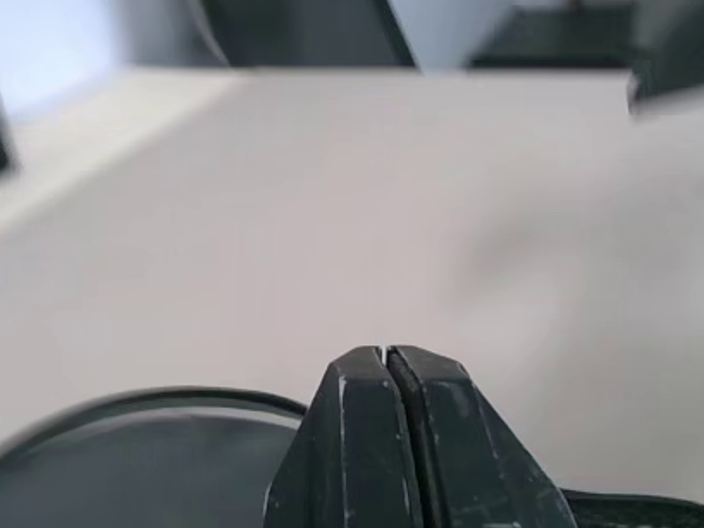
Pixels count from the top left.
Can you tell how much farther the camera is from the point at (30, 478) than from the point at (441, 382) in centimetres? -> 13.6 centimeters
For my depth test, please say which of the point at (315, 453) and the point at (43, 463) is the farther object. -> The point at (43, 463)
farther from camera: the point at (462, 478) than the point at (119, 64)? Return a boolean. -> False
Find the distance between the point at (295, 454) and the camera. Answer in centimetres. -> 7.5 centimeters
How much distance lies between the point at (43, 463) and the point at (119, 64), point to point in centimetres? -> 72.6 centimeters
